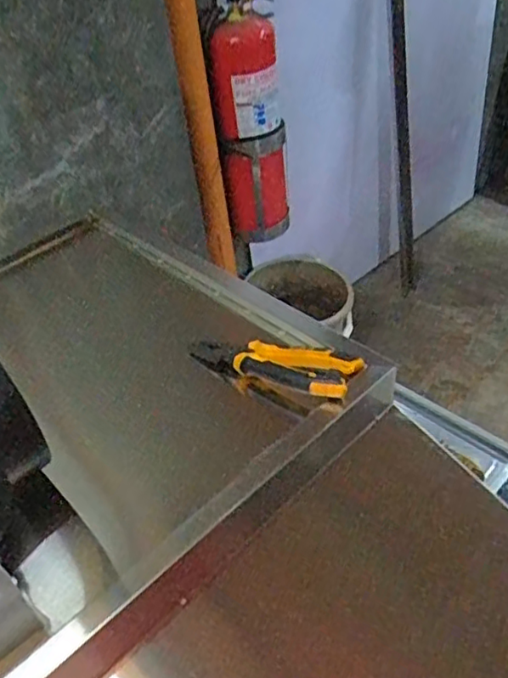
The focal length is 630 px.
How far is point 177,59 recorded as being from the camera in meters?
1.20

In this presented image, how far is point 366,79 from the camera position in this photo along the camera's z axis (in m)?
1.69

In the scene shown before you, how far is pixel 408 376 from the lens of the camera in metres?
1.81

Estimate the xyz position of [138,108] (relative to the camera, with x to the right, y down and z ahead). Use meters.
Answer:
(-0.217, -0.431, 1.172)

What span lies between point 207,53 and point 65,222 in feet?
1.52

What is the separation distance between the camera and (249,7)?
1.28 m

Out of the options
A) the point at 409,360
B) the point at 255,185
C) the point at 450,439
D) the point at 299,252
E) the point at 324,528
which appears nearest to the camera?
the point at 324,528

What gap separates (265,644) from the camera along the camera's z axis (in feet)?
1.79

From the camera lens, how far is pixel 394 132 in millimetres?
1794

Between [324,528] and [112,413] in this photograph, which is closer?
[324,528]

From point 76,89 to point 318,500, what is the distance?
84.8cm

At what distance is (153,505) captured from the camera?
42.11 inches

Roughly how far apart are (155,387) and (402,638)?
2.001 ft

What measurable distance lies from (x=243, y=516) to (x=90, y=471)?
1.875 ft

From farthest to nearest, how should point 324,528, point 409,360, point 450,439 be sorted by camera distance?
1. point 409,360
2. point 450,439
3. point 324,528

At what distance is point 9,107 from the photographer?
1.01m

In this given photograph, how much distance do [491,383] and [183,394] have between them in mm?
1117

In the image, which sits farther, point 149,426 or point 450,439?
point 450,439

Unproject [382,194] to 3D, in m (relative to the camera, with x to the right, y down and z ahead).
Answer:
(0.409, -0.457, 1.987)

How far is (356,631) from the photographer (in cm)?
54.2

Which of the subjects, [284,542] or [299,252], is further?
[299,252]

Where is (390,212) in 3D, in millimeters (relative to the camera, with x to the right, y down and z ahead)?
(447, -414, 2053)

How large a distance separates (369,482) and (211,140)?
1.05m
